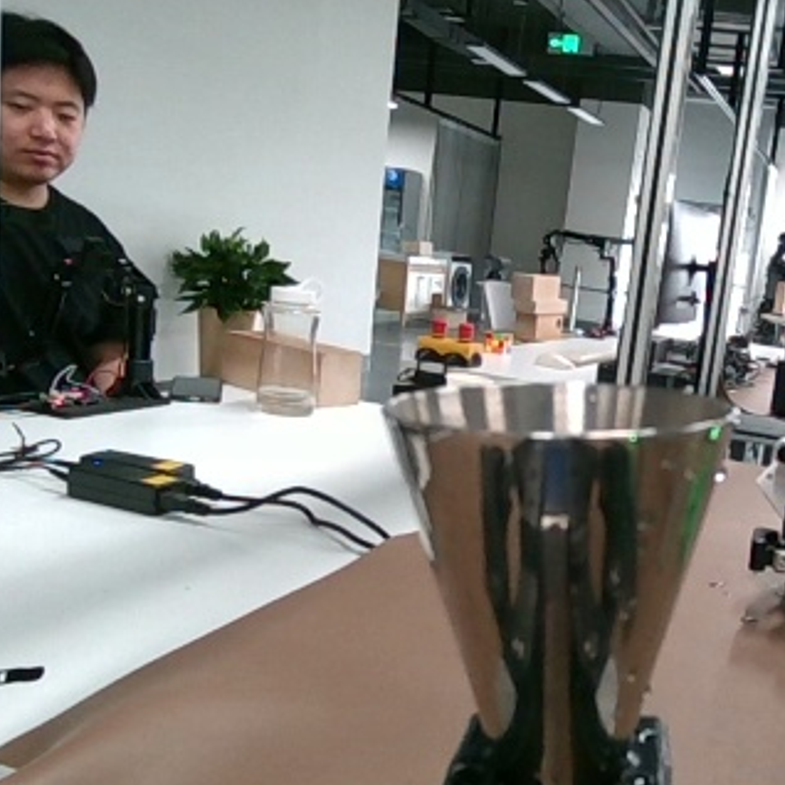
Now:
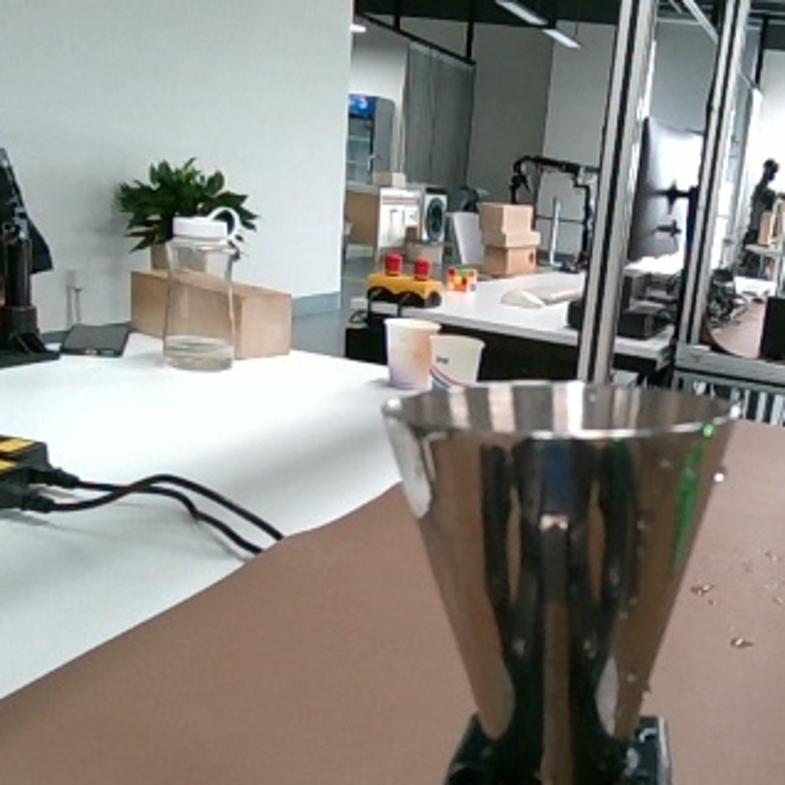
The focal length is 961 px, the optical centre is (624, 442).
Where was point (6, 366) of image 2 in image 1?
[131, 409]
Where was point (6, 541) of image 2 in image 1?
[176, 536]
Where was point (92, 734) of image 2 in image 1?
[289, 654]
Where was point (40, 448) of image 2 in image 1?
[189, 468]
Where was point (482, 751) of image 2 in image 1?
on the gripper
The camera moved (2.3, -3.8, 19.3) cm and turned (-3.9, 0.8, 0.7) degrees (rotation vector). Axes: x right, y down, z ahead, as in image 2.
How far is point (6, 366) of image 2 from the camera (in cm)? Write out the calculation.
Same point in image 1: (131, 409)
Lens distortion: small
Without the rotation = (131, 409) rotated by (3.9, -0.8, -0.7) degrees = (111, 349)
Disparity in x = 111 - 6 = 105 px
Pixels from centre = 111 - 624 = -513 px
Depth = (focal length * move right - pixels from centre * move ahead) / disparity = (961 * 2.3 - (-513) * 19.3) / 105 = (2210.3 - (-9900.9)) / 105 = 12111.2 / 105 = 115.3 cm
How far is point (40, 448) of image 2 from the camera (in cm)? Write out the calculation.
Same point in image 1: (189, 468)
Lens distortion: small
Without the rotation = (189, 468) rotated by (3.9, -0.8, -0.7) degrees = (173, 408)
Disparity in x = 173 - 40 = 133 px
Pixels from centre = 173 - 624 = -451 px
Depth = (focal length * move right - pixels from centre * move ahead) / disparity = (961 * 2.3 - (-451) * 19.3) / 133 = (2210.3 - (-8704.3)) / 133 = 10914.6 / 133 = 82.1 cm
